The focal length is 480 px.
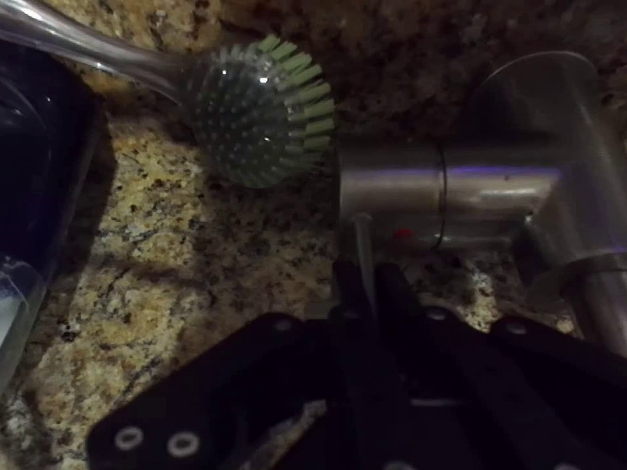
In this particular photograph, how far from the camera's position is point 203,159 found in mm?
273

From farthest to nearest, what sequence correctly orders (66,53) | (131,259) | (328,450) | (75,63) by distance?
1. (131,259)
2. (75,63)
3. (66,53)
4. (328,450)

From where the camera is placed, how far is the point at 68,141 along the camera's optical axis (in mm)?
205

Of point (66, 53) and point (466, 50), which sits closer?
point (66, 53)

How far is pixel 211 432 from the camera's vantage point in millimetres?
87

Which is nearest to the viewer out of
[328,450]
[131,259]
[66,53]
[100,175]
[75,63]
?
[328,450]

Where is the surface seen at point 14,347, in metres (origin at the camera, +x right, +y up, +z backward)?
(-0.117, -0.044, -0.181)

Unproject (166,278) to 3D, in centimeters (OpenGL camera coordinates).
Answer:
(-7.4, -2.2, -23.7)

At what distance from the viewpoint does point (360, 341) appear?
4.37 inches

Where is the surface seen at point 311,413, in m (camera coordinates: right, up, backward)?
(-0.001, -0.075, -0.202)

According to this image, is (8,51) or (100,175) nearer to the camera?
(8,51)

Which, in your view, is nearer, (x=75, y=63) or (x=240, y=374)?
(x=240, y=374)

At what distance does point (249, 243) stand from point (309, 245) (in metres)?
0.031

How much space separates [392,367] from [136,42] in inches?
7.30

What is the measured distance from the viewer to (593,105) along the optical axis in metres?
0.201

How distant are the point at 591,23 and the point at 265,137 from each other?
0.144 m

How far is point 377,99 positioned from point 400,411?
0.606 ft

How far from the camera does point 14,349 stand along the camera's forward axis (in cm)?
18.2

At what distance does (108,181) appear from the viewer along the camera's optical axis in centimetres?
27.1

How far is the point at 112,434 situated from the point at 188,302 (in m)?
0.150

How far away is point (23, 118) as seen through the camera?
7.41 inches

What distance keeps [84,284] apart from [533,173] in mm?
208

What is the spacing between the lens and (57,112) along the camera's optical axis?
0.202 m
